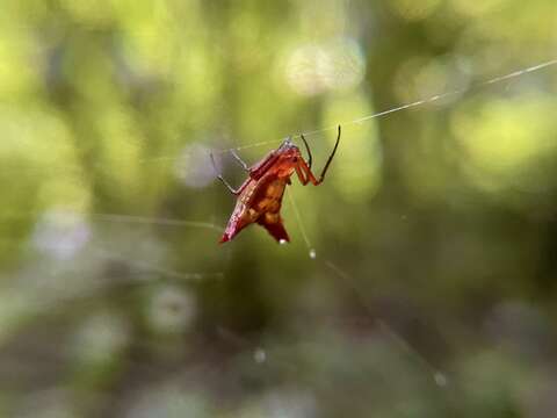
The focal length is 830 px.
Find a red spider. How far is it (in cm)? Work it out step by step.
Location: (269, 188)
Opposite edges: (221, 242), (339, 125)
Size in the image = √((339 - 221)² + (242 - 125)²) = 166 px
Physical size ≈ 1.2 cm
Depth = focal length × physical size / size in the image = 830 × 1.2 / 166 = 6.0 cm
